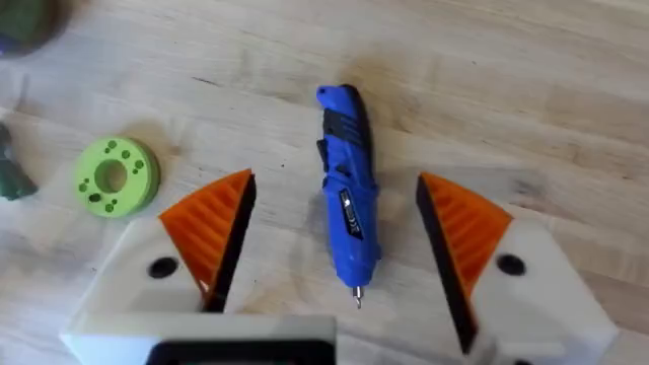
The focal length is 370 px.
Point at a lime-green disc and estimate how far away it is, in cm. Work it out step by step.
Location: (118, 170)
Edges: (75, 177), (159, 177)
Size in pixels = 159 - 75 = 84 px
Physical size ≈ 8.9 cm
Depth = focal length * physical size / size in pixels = 370 * 8.9 / 84 = 39.2 cm
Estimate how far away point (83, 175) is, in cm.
40.5
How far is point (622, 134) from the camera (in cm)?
38.2
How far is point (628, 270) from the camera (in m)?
0.38
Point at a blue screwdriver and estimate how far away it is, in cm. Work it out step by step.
Location: (350, 188)
Edges: (326, 199), (378, 192)
Size in pixels = sqrt((378 - 326)^2 + (199 - 192)^2) = 52 px
Physical size ≈ 5.1 cm
Depth = focal length * physical size / size in pixels = 370 * 5.1 / 52 = 36.3 cm
